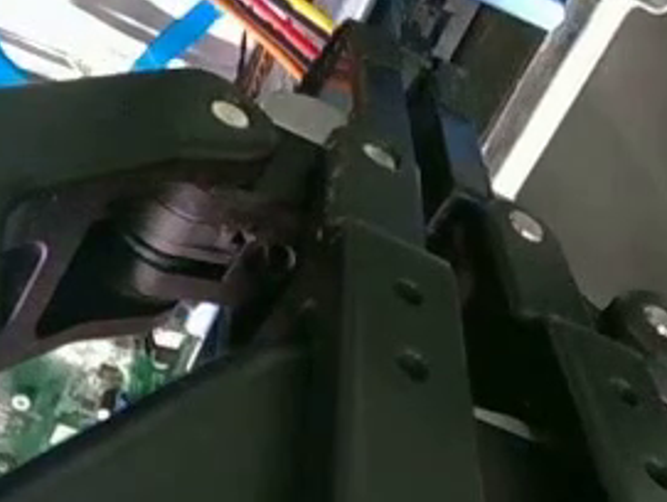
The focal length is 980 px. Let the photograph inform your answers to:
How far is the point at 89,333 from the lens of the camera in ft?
0.364

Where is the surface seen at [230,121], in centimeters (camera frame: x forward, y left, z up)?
(11.5, 1.2, 1.5)

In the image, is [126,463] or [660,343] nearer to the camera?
[126,463]

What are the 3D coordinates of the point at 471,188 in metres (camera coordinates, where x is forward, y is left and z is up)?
(0.137, -0.019, 0.009)

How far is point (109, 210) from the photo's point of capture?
109mm

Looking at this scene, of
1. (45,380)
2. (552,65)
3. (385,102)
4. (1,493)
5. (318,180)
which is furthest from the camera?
(45,380)

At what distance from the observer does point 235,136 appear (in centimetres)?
11.3

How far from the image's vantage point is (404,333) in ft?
0.292

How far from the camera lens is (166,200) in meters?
0.108

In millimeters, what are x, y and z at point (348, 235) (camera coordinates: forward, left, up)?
(99, -1, 2)

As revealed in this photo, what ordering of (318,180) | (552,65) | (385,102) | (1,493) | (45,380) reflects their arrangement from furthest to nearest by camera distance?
1. (45,380)
2. (552,65)
3. (385,102)
4. (318,180)
5. (1,493)

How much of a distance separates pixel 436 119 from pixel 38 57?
21.7cm

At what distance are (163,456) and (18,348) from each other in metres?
0.032

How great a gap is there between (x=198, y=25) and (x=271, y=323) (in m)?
0.165

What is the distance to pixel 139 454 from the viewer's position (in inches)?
2.92

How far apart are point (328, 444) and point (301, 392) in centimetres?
1.1

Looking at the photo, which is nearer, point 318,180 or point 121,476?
point 121,476

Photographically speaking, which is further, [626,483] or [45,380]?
[45,380]

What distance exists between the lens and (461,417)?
0.083 metres

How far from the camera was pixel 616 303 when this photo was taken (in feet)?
0.416

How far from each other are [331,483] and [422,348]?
0.020 meters

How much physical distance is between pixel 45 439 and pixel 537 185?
8.54 inches

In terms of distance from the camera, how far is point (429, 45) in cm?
16.5
